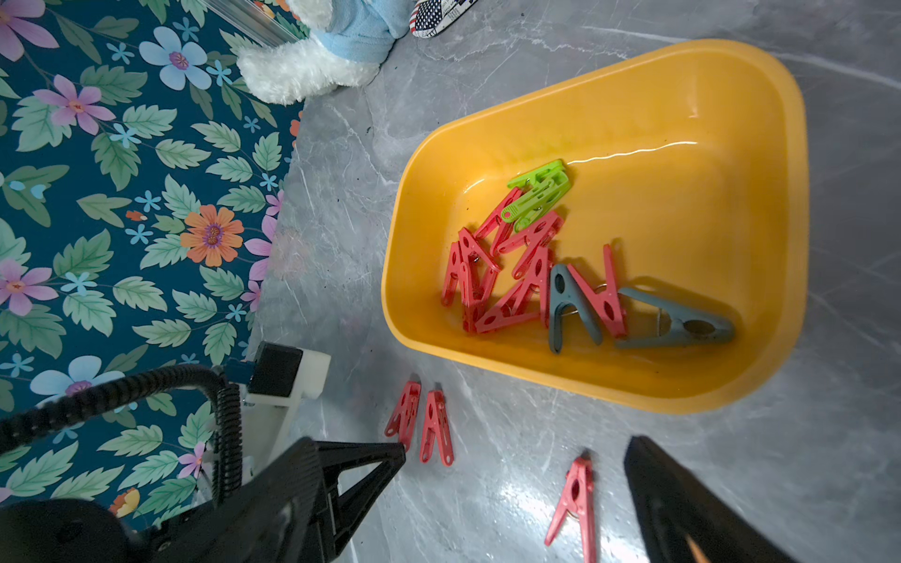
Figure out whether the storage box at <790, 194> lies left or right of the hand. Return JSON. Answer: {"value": "right"}
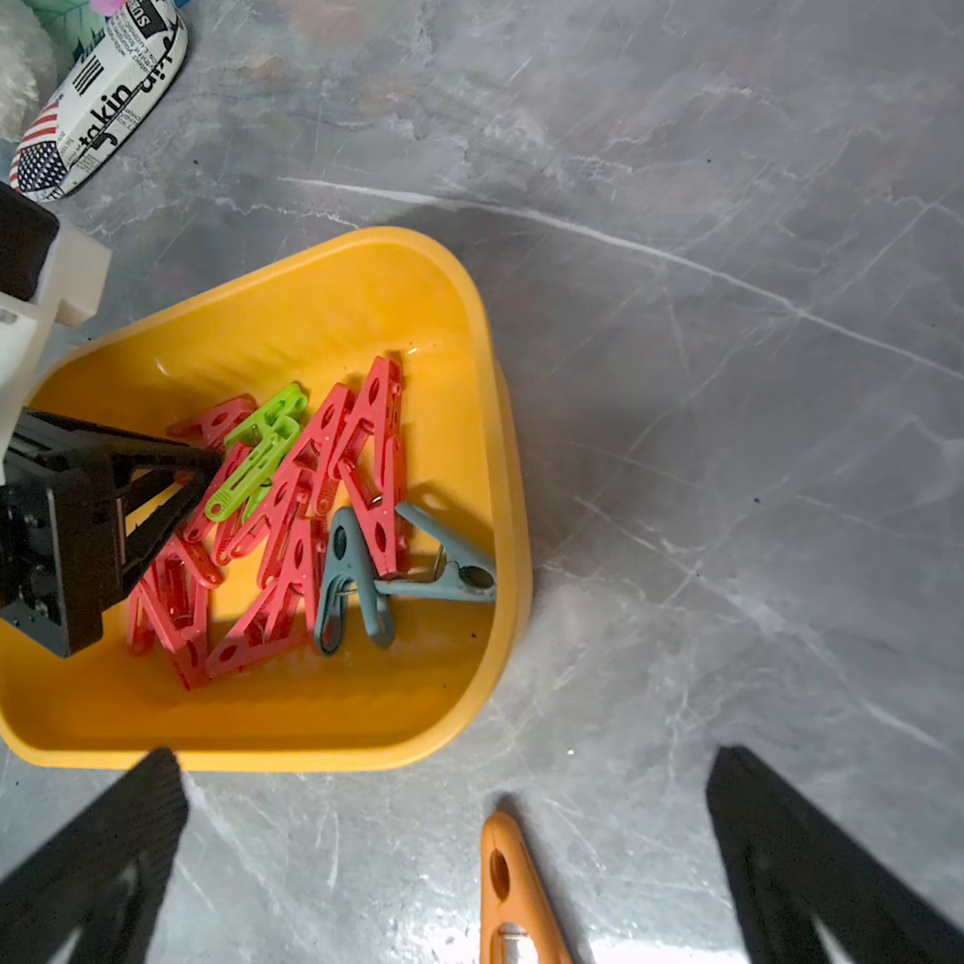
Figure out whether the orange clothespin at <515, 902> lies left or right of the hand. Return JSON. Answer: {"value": "right"}
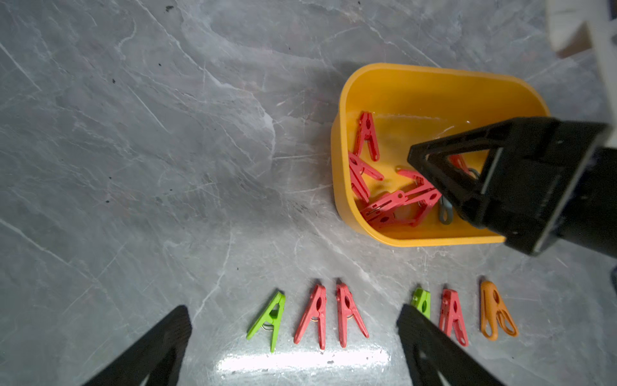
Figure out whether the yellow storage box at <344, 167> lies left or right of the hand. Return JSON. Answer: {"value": "right"}
